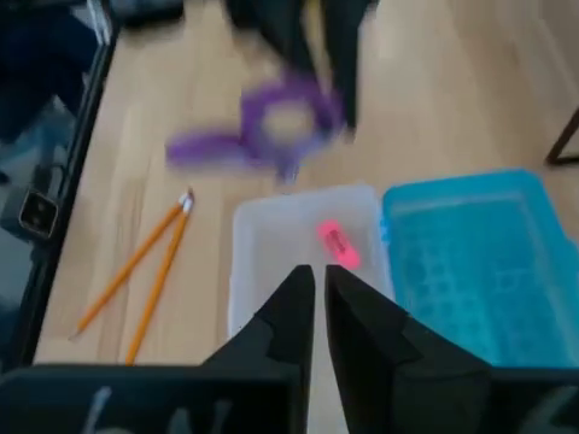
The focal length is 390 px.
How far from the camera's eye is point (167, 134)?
0.47 m

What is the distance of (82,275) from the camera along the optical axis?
0.41 m

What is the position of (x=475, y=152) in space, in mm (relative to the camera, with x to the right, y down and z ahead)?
(186, -64, 393)

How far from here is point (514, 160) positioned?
1.253 ft

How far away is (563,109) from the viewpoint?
398 mm

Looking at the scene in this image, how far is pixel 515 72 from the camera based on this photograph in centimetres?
42.9

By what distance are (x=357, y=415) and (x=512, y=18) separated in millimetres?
535

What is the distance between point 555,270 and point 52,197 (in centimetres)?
51.2

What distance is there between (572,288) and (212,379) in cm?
37.4

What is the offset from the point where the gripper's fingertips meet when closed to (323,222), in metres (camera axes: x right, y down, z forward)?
(0.026, -0.013, 0.276)

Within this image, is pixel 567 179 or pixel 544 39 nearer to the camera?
pixel 567 179

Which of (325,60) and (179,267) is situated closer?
(325,60)

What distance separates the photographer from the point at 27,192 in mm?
398

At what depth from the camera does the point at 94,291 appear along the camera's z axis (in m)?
0.39

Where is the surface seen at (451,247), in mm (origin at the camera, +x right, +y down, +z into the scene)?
(145, 28, 353)

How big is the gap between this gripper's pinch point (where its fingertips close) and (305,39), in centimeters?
10.0

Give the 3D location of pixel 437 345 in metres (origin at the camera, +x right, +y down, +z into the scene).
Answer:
(0.024, 0.021, 0.064)

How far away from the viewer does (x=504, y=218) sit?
1.168 ft

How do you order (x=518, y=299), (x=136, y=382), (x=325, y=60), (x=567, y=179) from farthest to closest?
(x=567, y=179) → (x=518, y=299) → (x=325, y=60) → (x=136, y=382)

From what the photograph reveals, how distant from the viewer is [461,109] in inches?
16.50

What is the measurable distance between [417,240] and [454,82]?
0.20 m

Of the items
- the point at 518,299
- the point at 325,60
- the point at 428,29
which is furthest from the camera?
the point at 428,29

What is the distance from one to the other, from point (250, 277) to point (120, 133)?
268 millimetres

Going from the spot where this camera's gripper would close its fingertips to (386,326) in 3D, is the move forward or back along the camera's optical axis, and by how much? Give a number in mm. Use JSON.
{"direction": "back", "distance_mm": 39}

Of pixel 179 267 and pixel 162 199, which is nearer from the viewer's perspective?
pixel 179 267

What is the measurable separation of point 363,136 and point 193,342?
0.27 m

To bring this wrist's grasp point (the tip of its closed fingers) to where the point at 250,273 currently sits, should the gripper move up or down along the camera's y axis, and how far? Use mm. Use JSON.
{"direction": "down", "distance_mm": 35}
